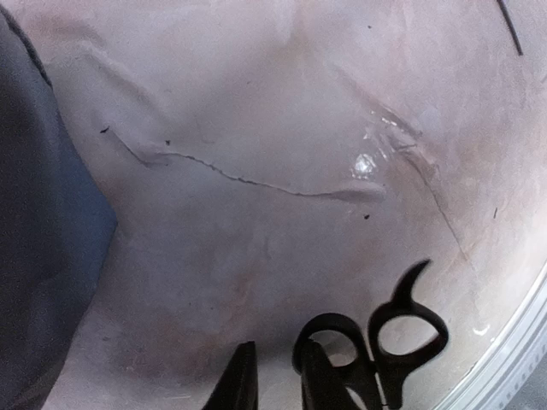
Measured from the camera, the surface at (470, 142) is 106 mm away.
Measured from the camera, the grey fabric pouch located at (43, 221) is 64 mm away.
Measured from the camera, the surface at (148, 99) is 73 mm away.
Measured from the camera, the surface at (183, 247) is 83 mm away.
